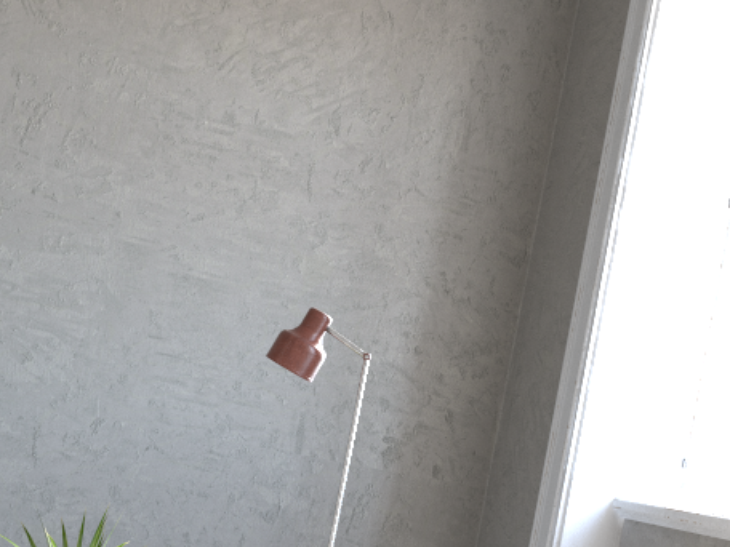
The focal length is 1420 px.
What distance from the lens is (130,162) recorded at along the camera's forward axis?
5383 mm

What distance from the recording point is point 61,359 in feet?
17.3

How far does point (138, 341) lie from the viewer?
534 cm

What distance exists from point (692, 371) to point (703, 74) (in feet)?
3.48

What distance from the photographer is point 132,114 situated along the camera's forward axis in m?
5.40

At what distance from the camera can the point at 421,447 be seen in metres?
5.56

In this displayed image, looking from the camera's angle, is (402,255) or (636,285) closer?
(636,285)

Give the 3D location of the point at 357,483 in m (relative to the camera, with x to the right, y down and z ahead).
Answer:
(-0.03, 0.82, 5.49)

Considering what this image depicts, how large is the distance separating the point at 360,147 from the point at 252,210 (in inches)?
19.5

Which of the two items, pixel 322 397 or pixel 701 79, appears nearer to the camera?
pixel 701 79

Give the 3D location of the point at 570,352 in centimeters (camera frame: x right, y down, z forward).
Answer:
(73, 28, 500)

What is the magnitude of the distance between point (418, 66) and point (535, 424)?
4.93ft

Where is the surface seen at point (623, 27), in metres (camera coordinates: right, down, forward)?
(0.96, -0.91, 5.30)

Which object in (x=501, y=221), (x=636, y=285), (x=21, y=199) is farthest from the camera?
(x=501, y=221)

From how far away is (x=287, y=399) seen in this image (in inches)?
215

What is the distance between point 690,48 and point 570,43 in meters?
0.89

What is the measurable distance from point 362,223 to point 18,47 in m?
1.39

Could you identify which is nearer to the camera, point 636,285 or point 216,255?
point 636,285

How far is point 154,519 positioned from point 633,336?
1891mm

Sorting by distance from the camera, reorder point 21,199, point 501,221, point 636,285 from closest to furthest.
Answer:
point 636,285 → point 21,199 → point 501,221

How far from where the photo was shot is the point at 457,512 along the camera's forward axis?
18.3 ft

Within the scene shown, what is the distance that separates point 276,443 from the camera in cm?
543

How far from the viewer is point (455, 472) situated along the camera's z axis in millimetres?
5589
